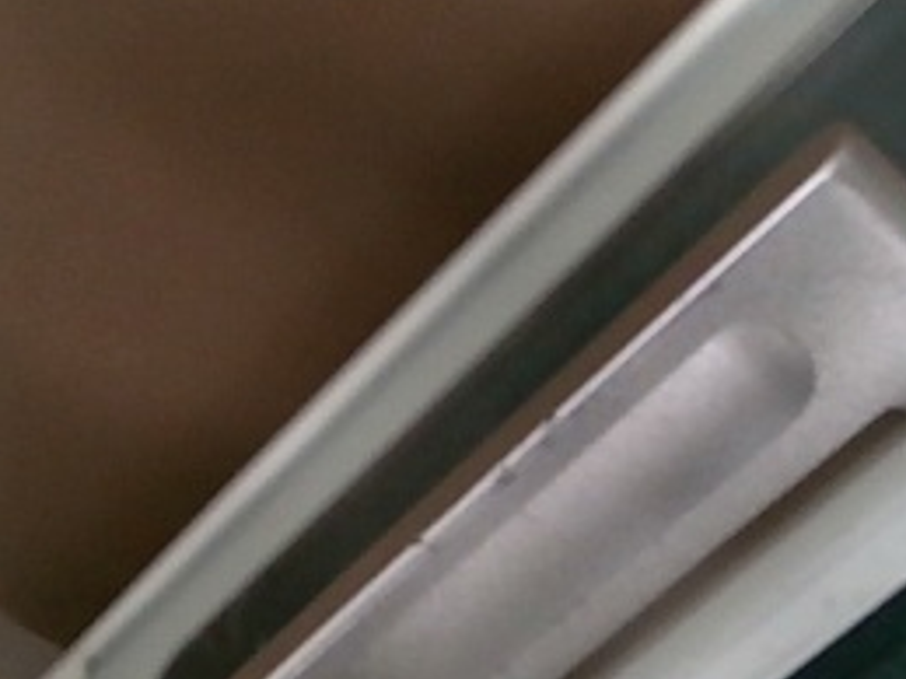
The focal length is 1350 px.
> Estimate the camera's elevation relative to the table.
29.0 cm
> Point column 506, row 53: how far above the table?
0.0 cm
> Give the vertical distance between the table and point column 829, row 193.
17.3 cm
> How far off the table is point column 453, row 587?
17.4 cm
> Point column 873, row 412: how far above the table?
18.0 cm
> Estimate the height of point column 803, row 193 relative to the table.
17.2 cm
